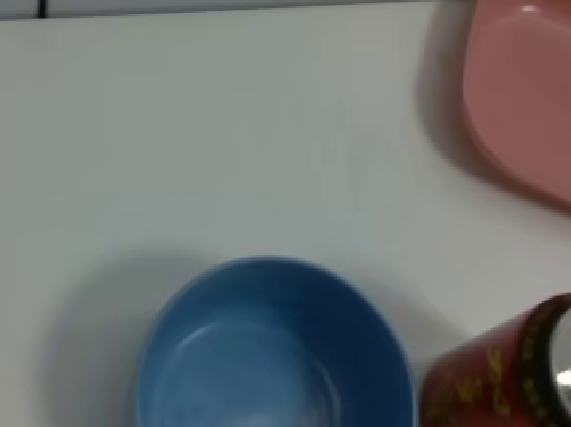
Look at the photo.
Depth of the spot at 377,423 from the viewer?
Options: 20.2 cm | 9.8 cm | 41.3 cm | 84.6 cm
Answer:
41.3 cm
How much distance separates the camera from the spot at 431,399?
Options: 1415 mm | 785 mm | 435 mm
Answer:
435 mm
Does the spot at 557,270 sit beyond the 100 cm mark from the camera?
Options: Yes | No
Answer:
No
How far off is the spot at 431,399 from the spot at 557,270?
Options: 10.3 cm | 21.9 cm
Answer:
10.3 cm
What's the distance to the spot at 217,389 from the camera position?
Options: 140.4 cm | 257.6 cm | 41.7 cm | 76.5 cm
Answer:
41.7 cm
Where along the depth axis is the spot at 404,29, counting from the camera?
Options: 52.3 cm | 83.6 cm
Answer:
52.3 cm
